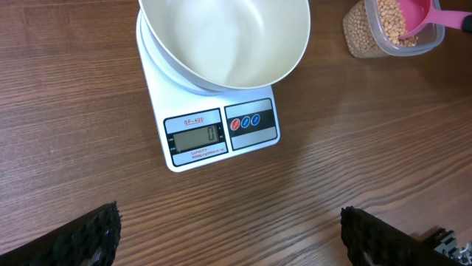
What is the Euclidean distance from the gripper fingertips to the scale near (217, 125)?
I estimate 197mm.
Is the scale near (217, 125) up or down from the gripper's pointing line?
In the gripper's frame, pointing straight at the scale near (217, 125) requires the gripper to move down.
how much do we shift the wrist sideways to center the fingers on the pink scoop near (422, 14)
268mm to the right or so.
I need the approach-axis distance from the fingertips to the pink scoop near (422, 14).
313mm forward.
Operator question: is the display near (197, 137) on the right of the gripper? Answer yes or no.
no
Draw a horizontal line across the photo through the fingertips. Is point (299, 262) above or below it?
In the photo, point (299, 262) is below the fingertips.
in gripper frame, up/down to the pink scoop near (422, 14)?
You need 76mm up.
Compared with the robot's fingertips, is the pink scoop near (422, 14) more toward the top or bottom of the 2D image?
The pink scoop near (422, 14) is closer to the top edge than the robot's fingertips.
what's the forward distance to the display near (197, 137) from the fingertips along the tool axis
The display near (197, 137) is 175mm ahead.
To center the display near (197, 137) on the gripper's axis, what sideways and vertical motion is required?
Move the gripper 45mm to the left and 54mm down.
